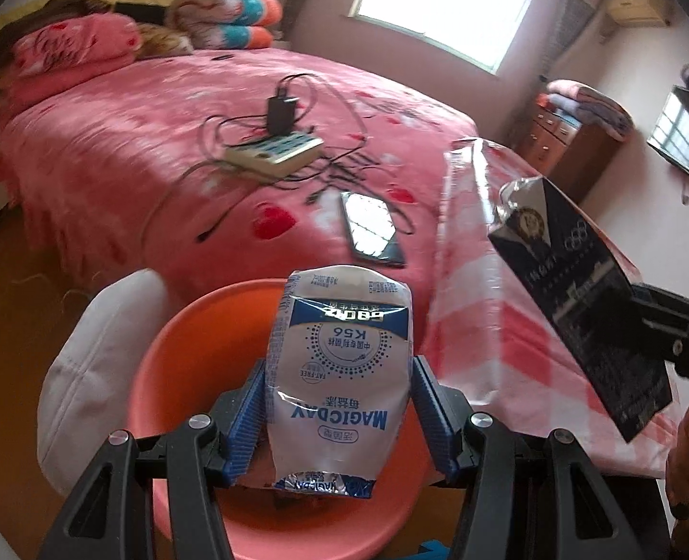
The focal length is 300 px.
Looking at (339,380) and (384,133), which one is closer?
(339,380)

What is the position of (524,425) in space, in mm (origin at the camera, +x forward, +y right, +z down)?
(138, 110, 87)

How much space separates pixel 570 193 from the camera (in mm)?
1362

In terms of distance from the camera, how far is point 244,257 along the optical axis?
11.90 inches

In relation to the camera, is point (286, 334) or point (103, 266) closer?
point (286, 334)

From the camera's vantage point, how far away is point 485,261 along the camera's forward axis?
9.40 inches

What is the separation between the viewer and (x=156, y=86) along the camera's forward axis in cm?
62.2

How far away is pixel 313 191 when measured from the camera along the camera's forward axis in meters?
0.384

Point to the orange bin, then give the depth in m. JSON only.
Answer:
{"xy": [192, 359], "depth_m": 0.201}

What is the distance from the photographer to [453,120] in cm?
108.4

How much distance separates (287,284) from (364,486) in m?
0.087

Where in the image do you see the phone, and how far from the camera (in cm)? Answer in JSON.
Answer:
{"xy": [369, 230], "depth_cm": 35.2}

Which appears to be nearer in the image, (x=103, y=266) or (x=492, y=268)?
(x=492, y=268)

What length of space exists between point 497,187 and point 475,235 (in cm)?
13.9

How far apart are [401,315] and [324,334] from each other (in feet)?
0.104

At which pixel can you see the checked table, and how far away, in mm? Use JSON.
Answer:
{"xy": [503, 340], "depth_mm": 176}

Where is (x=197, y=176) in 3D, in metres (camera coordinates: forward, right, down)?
(0.342, -0.196, -0.140)

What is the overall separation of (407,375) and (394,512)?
124mm

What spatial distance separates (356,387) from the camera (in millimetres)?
101

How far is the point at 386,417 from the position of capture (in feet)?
0.315
